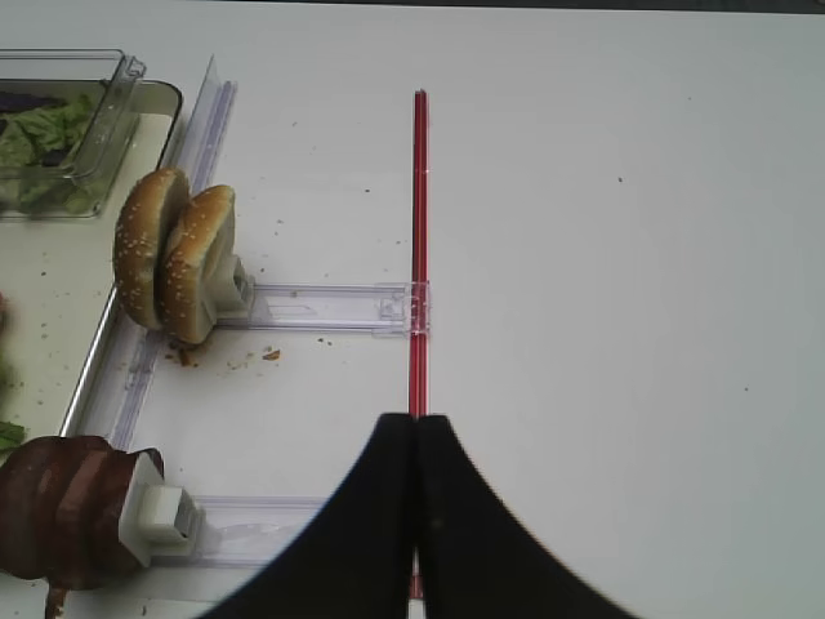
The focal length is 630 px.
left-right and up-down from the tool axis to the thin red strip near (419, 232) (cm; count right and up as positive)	0.5, -5.5
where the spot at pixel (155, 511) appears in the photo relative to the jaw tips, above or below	below
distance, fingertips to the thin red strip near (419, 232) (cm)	31.7
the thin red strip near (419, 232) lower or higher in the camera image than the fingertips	higher
